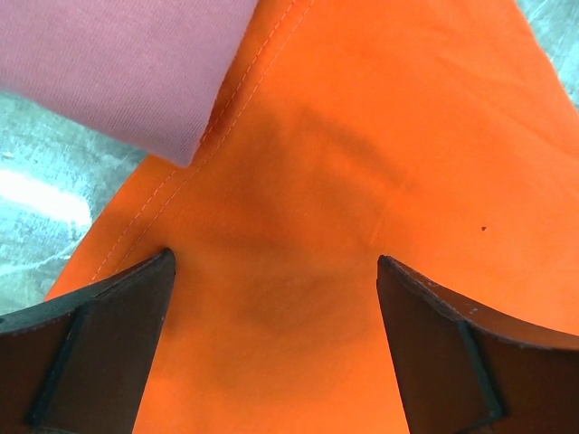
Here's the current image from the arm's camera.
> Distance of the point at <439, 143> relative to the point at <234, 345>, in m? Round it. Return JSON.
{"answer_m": 0.14}
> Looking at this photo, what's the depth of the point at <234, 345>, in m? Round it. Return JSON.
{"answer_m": 0.17}
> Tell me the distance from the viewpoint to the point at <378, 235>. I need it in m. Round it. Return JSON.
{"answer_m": 0.17}
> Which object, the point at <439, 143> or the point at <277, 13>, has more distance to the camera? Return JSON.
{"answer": "point at <439, 143>"}
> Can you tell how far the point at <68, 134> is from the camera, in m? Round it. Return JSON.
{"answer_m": 0.13}
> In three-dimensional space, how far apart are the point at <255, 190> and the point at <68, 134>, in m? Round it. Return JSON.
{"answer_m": 0.07}
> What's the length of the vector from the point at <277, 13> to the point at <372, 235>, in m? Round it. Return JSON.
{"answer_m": 0.11}
